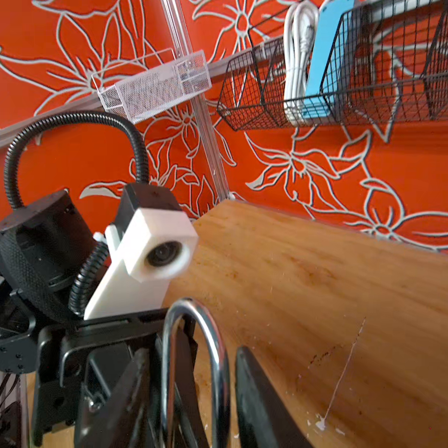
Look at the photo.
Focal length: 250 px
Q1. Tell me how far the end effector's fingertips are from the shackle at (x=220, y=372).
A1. 14 millimetres away.

